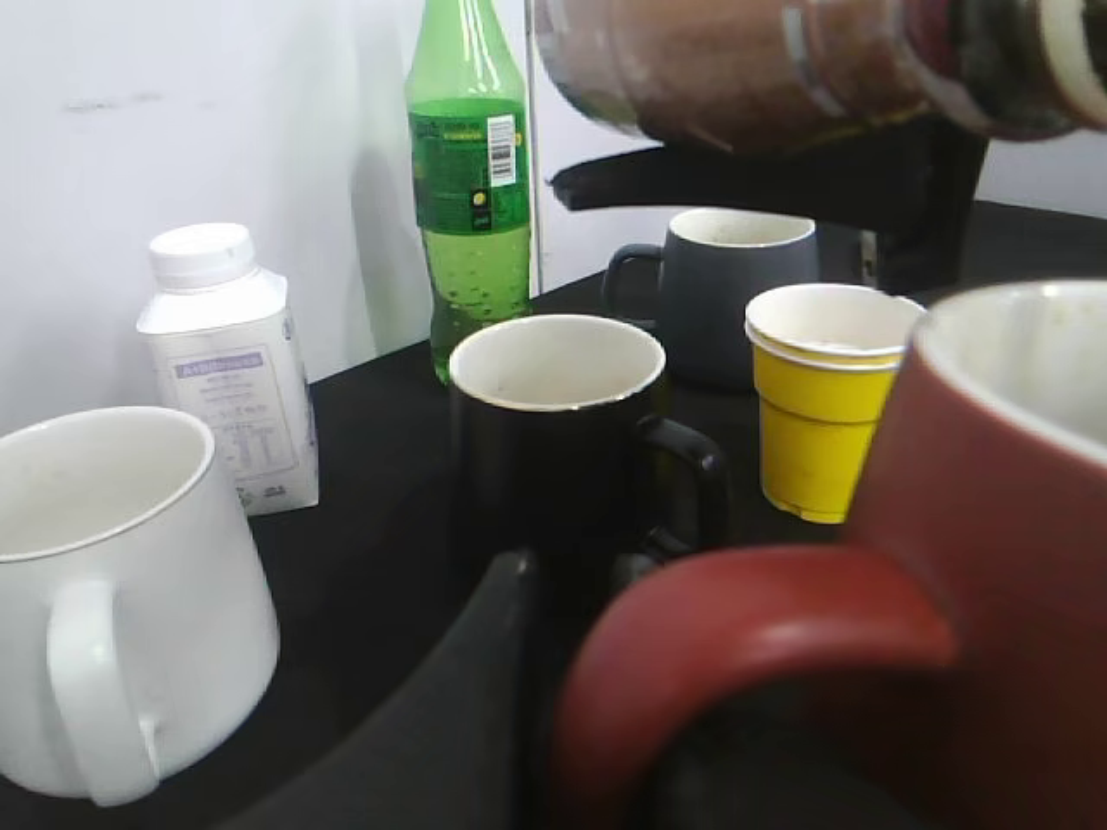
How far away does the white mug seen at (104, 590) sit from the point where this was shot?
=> roughly 22.1 cm
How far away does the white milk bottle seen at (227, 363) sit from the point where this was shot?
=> roughly 34.3 cm
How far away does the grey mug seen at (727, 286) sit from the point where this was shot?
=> roughly 44.6 cm
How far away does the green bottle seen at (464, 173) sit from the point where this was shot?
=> roughly 42.2 cm
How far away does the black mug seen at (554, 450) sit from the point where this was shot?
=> roughly 28.6 cm
